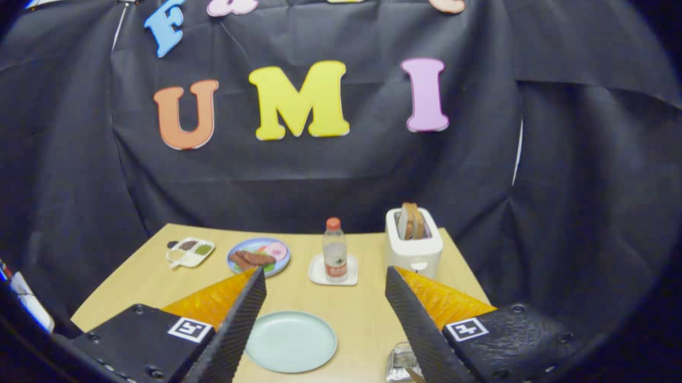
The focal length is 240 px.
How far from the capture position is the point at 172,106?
2.565 ft

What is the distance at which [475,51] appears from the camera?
692mm

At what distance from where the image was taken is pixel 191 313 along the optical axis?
82 millimetres

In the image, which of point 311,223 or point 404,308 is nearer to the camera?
point 404,308

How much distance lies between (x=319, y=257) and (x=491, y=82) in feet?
3.179

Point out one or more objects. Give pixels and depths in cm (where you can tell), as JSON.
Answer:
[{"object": "pale green plate", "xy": [290, 341], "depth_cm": 43.3}, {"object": "wooden table", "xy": [360, 313], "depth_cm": 52.7}, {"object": "small divided dish", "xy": [190, 252], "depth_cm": 70.4}, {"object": "white toaster", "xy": [414, 248], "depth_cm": 52.6}, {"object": "small bottle", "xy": [334, 252], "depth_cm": 58.3}, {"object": "wire cutlery holder", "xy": [401, 362]}]

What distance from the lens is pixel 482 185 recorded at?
0.891m

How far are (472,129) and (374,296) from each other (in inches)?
29.91

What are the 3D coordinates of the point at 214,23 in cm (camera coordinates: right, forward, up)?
(-51.9, 65.7, 77.5)

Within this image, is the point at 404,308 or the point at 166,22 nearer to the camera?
the point at 404,308

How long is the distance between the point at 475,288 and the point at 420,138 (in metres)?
0.627

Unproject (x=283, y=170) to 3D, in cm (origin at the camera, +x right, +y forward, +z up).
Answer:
(-21.6, 90.6, 9.0)

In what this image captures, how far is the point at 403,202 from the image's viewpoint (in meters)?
0.958

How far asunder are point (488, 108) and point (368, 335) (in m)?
0.948

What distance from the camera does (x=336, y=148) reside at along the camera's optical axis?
2.880ft

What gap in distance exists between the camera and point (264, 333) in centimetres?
44.7

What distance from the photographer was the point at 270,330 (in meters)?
0.457
